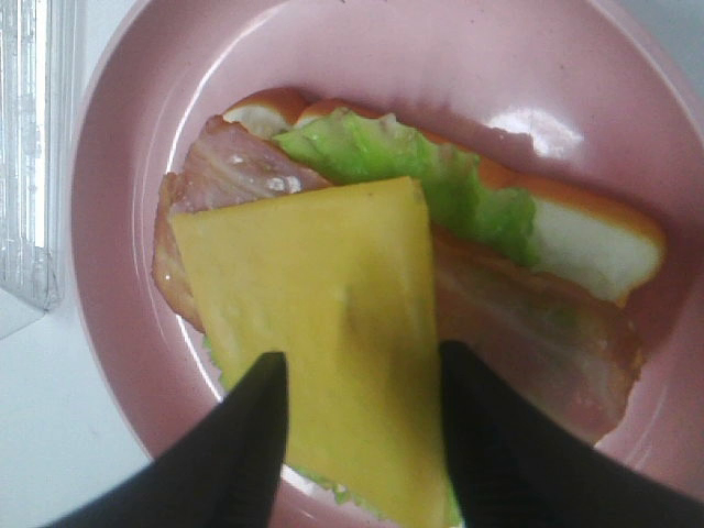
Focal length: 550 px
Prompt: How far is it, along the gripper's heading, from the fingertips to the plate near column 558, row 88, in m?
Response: About 0.040 meters, forward only.

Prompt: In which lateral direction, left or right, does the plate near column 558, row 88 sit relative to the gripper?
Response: For the plate near column 558, row 88, it's right.

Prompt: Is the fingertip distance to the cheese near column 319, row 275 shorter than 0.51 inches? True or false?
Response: False

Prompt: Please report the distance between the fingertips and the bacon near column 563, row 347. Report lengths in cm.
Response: roughly 4.9 centimeters

